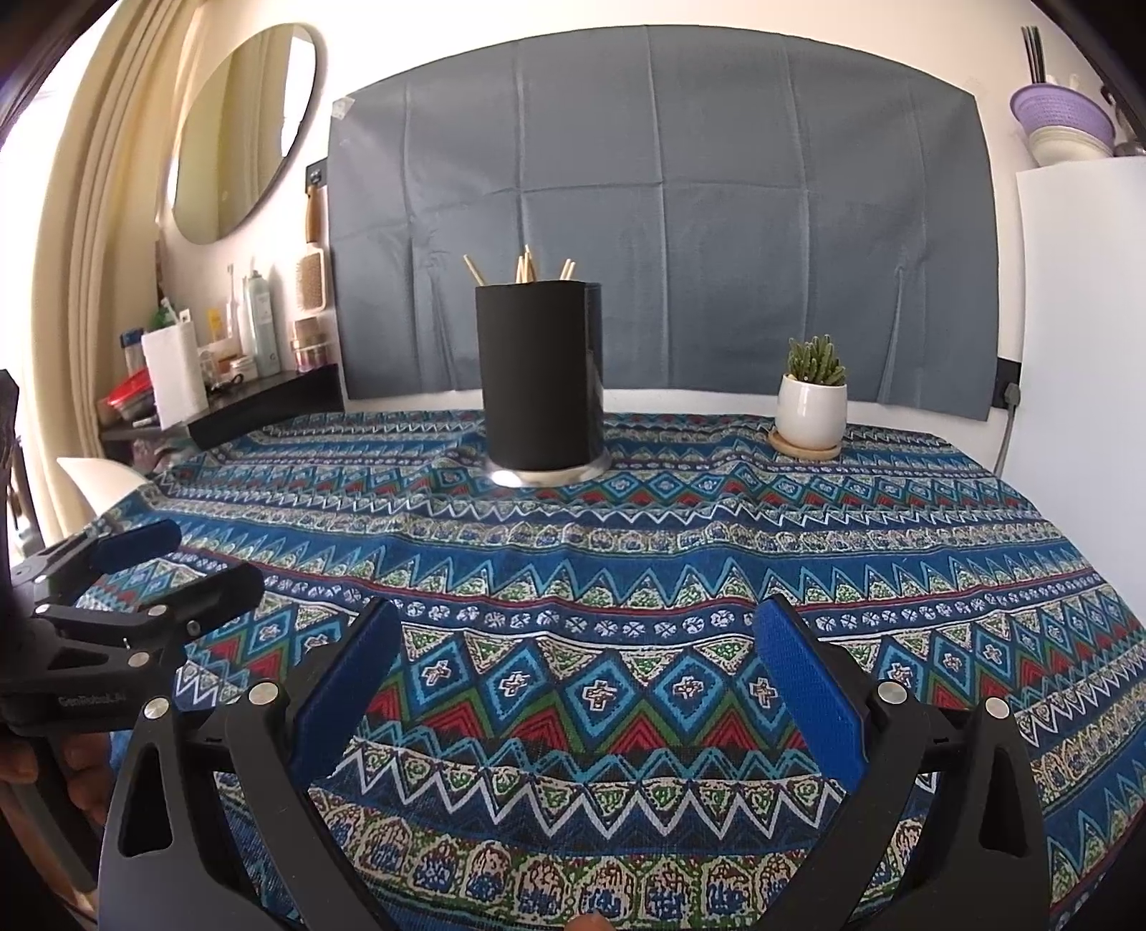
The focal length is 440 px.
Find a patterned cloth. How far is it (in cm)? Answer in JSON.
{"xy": [579, 735], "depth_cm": 14.8}
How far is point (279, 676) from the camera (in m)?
0.16
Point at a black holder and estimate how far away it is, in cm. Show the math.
Position in the image: (538, 331)
Edges: (537, 281), (547, 485)
Size in pixels = sqrt((547 - 537)^2 + (485 - 281)^2) = 204 px
Physical size: about 16.1 cm
Distance from the camera = focal length * physical size / size in pixels = 440 * 16.1 / 204 = 34.7 cm
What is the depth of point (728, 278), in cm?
54.1
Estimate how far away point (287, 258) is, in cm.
65.3
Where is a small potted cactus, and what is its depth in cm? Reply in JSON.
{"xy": [814, 389], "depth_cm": 37.1}
